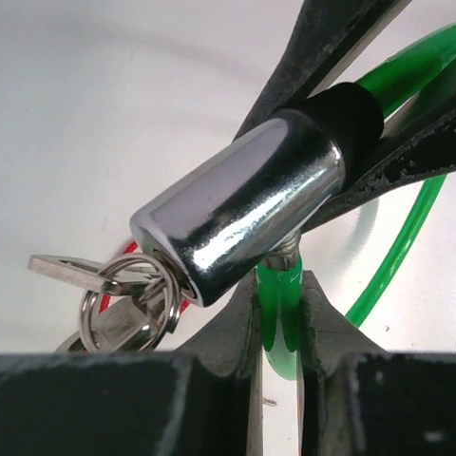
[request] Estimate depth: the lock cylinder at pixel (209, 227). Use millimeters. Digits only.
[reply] 71
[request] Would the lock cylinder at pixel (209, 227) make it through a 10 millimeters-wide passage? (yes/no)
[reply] no
